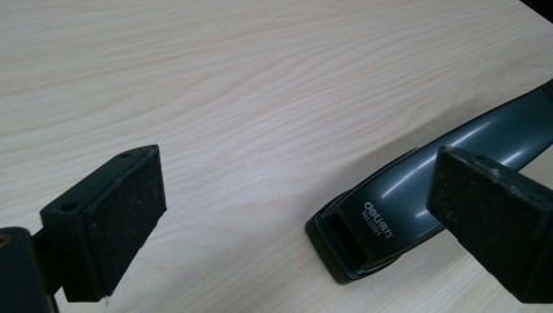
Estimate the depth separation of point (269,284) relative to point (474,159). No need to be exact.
By about 9 centimetres.
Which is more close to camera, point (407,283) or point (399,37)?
Point (407,283) is closer to the camera.
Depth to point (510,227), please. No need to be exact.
I'd estimate 7 centimetres.
